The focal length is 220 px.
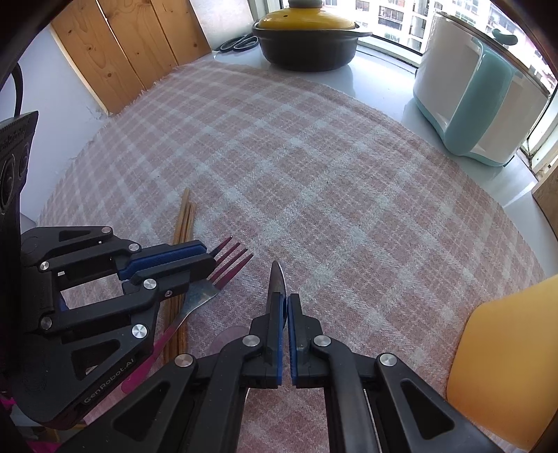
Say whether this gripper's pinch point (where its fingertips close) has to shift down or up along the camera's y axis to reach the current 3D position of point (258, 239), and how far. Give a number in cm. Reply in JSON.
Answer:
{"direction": "up", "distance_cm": 3.8}

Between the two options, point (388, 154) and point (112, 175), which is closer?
point (388, 154)

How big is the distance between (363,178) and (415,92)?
0.566 feet

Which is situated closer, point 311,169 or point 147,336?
point 147,336

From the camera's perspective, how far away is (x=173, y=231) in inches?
6.70

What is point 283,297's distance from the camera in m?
0.117

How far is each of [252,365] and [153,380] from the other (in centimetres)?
3.7

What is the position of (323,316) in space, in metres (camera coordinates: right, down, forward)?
(0.028, 0.050, 0.135)

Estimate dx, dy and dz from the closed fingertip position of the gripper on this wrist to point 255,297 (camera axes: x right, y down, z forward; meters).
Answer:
(-0.019, 0.001, 0.015)

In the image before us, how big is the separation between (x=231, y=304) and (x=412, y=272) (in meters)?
0.134

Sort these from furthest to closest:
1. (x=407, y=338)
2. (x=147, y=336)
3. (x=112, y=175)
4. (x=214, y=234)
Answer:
1. (x=112, y=175)
2. (x=214, y=234)
3. (x=407, y=338)
4. (x=147, y=336)

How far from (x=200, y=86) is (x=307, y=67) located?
0.552 feet

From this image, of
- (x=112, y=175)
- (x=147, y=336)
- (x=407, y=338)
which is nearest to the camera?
(x=147, y=336)

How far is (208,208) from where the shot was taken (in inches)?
6.82

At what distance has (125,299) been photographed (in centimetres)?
8.0

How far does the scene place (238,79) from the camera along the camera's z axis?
0.246 metres

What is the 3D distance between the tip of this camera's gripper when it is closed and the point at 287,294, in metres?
0.013

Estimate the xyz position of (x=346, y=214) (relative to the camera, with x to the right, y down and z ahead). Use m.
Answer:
(0.050, -0.021, 0.157)

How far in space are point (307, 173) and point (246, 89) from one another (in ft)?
0.572

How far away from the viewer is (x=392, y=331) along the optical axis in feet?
0.409

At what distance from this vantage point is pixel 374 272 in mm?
140

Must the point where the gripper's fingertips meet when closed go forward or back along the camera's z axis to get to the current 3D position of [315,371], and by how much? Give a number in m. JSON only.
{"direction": "back", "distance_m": 0.062}

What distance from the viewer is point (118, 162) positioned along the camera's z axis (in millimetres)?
221

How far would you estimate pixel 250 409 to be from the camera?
116 mm

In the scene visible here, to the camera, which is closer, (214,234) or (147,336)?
(147,336)

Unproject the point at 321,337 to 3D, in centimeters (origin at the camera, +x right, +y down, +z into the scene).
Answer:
(1.6, 3.9, 8.0)

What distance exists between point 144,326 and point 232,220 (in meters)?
0.109
